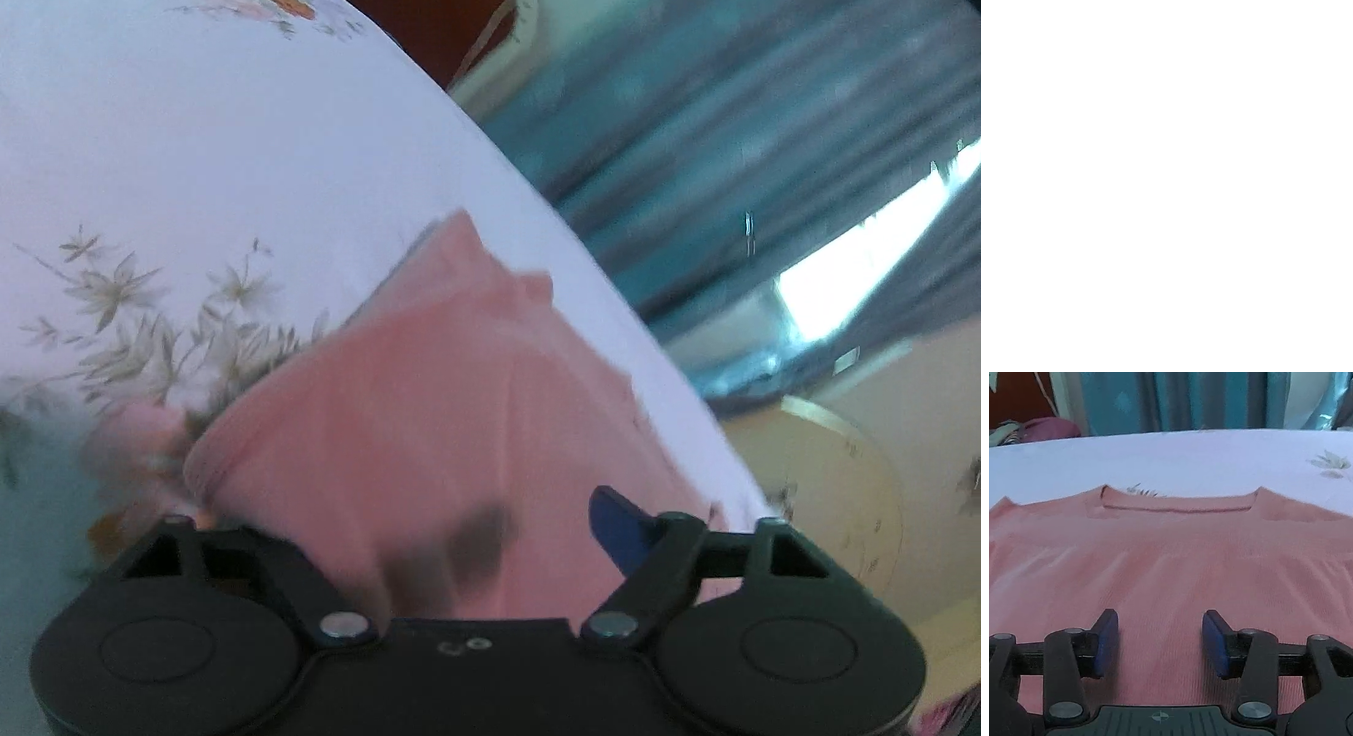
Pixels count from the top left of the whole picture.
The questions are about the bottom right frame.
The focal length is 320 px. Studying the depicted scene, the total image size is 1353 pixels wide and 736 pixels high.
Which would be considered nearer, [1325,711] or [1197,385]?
[1325,711]

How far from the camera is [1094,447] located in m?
0.454

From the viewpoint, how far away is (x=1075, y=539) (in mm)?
289

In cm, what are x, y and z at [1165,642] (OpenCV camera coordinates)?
(-0.3, 5.5, 19.4)

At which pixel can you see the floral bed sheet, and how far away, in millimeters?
(1204, 457), 392 millimeters

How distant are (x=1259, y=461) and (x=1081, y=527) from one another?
22.4 centimetres

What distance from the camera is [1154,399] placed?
3.920 ft

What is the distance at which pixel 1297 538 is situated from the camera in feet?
0.872

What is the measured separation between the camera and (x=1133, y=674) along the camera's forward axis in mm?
174

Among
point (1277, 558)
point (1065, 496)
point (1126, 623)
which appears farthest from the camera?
point (1065, 496)

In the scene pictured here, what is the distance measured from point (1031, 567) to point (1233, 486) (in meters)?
0.220

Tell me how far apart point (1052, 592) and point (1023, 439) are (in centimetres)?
124.1

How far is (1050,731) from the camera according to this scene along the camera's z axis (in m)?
0.051

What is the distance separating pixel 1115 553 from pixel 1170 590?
0.066 m

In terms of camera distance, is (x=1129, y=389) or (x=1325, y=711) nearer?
(x=1325, y=711)

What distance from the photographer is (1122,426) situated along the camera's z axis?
49.38 inches

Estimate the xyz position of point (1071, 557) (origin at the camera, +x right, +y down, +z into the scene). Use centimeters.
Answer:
(-8.6, 0.3, 26.9)

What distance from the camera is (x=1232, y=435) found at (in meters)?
0.426
